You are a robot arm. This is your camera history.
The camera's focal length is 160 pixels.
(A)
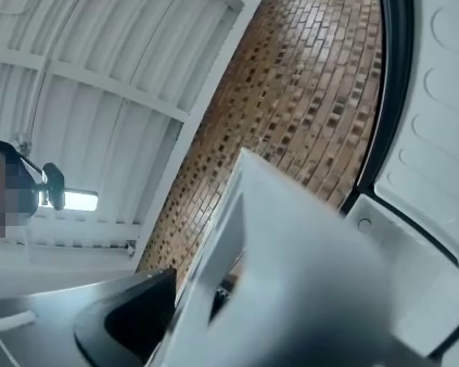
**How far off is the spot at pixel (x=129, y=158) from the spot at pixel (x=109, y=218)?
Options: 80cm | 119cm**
80cm

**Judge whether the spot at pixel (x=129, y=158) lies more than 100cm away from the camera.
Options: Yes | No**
Yes

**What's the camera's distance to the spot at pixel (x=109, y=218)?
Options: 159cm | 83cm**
159cm

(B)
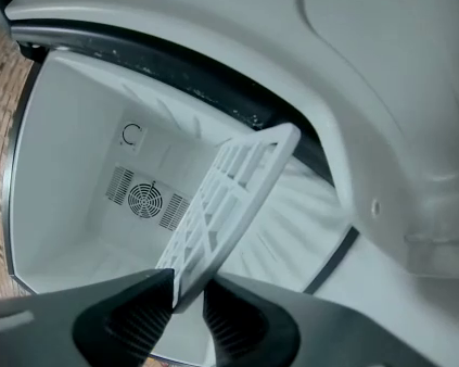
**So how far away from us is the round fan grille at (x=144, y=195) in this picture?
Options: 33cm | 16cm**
33cm

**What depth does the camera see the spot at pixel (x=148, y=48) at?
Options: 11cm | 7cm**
7cm

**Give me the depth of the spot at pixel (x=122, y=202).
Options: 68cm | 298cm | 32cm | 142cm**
32cm

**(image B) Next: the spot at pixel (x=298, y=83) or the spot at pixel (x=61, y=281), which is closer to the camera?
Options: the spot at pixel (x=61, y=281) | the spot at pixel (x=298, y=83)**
the spot at pixel (x=298, y=83)

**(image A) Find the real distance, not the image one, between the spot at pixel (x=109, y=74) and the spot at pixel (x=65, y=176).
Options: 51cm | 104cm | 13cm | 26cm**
104cm

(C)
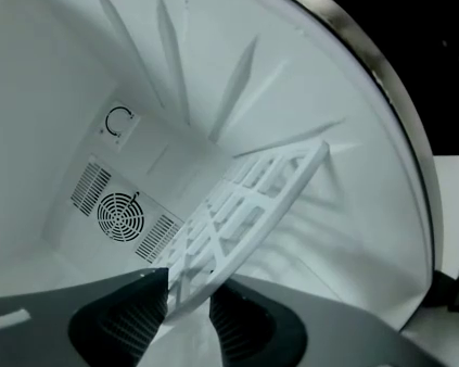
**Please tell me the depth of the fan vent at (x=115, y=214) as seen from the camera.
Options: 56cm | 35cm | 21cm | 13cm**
21cm

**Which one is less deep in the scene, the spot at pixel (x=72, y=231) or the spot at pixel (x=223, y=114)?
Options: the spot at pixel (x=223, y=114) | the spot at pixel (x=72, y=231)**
the spot at pixel (x=223, y=114)

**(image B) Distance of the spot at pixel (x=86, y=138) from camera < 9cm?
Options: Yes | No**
No

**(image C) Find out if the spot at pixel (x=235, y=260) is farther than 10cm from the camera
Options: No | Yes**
No

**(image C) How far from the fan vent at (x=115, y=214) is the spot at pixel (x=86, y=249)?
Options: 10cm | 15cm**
10cm

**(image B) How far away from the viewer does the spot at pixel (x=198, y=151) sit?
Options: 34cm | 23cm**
34cm

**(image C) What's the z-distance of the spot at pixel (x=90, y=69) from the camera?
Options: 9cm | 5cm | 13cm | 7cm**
13cm

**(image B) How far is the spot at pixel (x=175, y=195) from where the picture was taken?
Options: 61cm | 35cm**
35cm

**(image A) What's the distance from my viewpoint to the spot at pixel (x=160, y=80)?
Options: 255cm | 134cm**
134cm

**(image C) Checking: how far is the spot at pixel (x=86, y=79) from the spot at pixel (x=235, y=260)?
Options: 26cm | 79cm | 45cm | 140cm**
26cm

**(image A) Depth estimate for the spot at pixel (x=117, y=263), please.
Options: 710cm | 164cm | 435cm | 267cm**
164cm

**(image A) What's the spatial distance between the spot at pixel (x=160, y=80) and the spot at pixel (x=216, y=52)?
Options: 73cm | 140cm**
73cm

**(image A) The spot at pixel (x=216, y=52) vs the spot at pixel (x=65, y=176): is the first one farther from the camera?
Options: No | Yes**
Yes

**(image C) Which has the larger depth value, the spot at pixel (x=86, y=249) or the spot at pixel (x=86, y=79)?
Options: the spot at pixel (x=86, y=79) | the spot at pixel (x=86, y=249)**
the spot at pixel (x=86, y=249)

